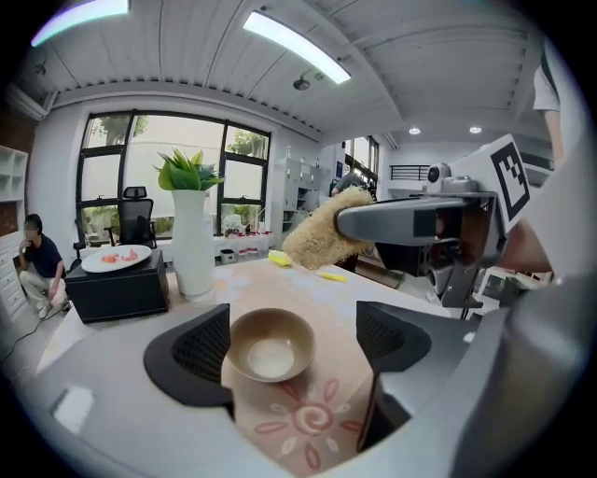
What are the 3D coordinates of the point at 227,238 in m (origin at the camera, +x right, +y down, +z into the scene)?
(-1.157, 0.042, 2.269)

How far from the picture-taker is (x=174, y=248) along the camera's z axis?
0.245 metres

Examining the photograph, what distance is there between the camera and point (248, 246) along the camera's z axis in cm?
238.0

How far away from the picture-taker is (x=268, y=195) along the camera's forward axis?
110.37 inches

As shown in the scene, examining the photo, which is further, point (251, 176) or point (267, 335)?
point (251, 176)

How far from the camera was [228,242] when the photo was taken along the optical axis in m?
2.195

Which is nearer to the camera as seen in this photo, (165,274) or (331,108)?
(165,274)

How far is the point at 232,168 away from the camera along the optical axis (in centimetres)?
237.8

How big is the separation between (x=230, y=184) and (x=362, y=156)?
5.420 metres

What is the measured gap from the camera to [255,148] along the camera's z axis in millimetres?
2571

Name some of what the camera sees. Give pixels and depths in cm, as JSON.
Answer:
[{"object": "bowl", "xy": [271, 344], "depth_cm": 18.2}]

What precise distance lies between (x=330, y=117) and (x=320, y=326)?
3.419 metres

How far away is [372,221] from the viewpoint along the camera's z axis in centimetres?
9.5

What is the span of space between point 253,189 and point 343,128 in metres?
2.461

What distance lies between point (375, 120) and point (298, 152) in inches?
68.80

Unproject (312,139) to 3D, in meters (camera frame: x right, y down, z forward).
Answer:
(0.423, -2.369, 3.036)

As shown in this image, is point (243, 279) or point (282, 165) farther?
point (282, 165)

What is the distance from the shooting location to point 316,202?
2.741m
